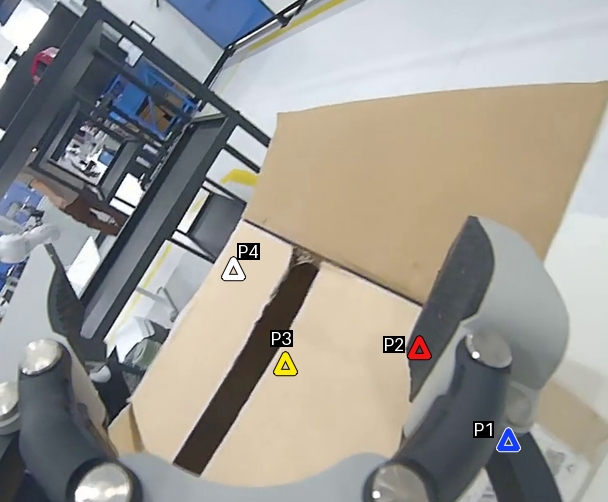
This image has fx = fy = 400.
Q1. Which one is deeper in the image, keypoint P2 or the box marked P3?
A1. the box marked P3

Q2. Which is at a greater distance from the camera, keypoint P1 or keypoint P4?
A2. My answer is keypoint P4.

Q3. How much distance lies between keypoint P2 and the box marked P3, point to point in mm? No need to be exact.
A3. The distance is about 175 mm.

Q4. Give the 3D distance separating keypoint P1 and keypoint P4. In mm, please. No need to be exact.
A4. Just about 310 mm.

